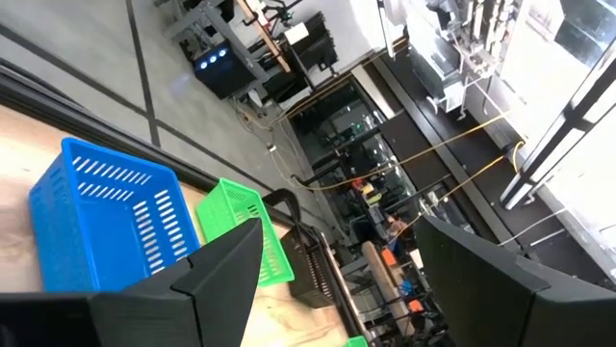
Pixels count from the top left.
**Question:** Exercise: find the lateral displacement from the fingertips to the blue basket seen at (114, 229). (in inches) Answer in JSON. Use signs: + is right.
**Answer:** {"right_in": -7.7}

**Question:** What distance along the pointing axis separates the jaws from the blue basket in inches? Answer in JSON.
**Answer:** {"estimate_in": 6.2}

